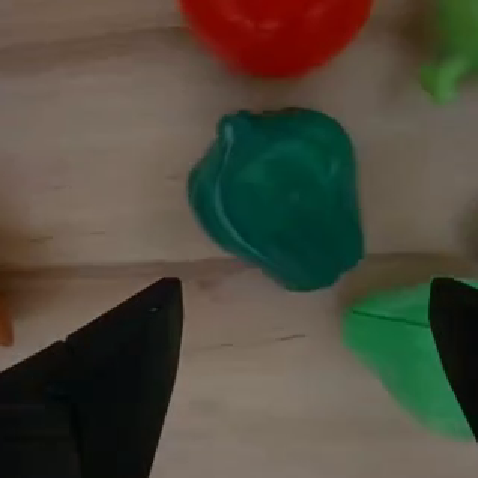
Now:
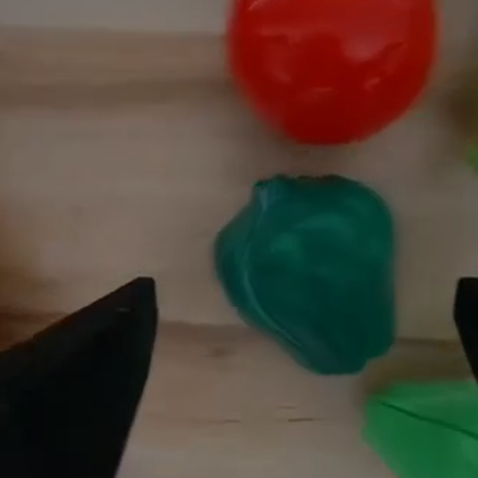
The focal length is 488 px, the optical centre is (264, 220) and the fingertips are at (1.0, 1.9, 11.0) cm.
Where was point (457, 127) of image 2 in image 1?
[409, 48]
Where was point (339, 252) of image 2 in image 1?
[301, 176]
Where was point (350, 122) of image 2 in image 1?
[302, 53]
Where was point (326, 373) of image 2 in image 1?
[305, 290]
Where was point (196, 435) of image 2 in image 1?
[195, 361]
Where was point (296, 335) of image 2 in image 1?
[275, 260]
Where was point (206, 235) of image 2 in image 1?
[178, 175]
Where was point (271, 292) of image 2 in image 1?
[246, 222]
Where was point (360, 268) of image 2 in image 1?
[326, 191]
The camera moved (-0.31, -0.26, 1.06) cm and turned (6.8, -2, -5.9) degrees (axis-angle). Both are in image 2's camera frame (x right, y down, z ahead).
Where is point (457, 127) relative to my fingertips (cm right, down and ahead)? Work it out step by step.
In image 1: (409, 48)
Lens distortion: small
Corrected for the turn = (409, 48) rotated by (-6.8, 2, 5.9) degrees = (436, 125)
Disparity in x = 436 - 457 = -21 px
Pixels from centre = 436 - 264 = 172 px
Depth = (focal length * move right - pixels from centre * move ahead) / disparity = (488 * (-0.31) - 172 * 1.06) / (-21) = (-151.28 - 182.32) / (-21) = -333.6 / (-21) = 15.9 cm
Right of the camera = (x - centre x) * depth / focal length = (457 - 264) * 15.9 / 488 = 6.3 cm
Down from the camera = (y - centre y) * depth / focal length = (127 - 220) * 15.9 / 488 = -3.0 cm
Offset = (right, down, depth) - fingertips = (6.3, -3.0, 15.9) - (1.0, 1.9, 11.0) = (5.3, -4.9, 4.9) cm
Between the fingers? no
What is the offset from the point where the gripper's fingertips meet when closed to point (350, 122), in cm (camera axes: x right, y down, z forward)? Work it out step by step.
In image 1: (302, 53)
Lens distortion: small
Corrected for the turn = (302, 53) rotated by (-6.8, 2, 5.9) degrees = (331, 120)
Disparity in x = 331 - 350 = -19 px
Pixels from centre = 331 - 264 = 67 px
Depth = (focal length * move right - pixels from centre * move ahead) / disparity = (488 * (-0.31) - 67 * 1.06) / (-19) = (-151.28 - 71.02) / (-19) = -222.3 / (-19) = 11.7 cm
Right of the camera = (x - centre x) * depth / focal length = (350 - 264) * 11.7 / 488 = 2.1 cm
Down from the camera = (y - centre y) * depth / focal length = (122 - 220) * 11.7 / 488 = -2.3 cm
Offset = (right, down, depth) - fingertips = (2.1, -2.3, 11.7) - (1.0, 1.9, 11.0) = (1.1, -4.2, 0.7) cm
Between the fingers? no
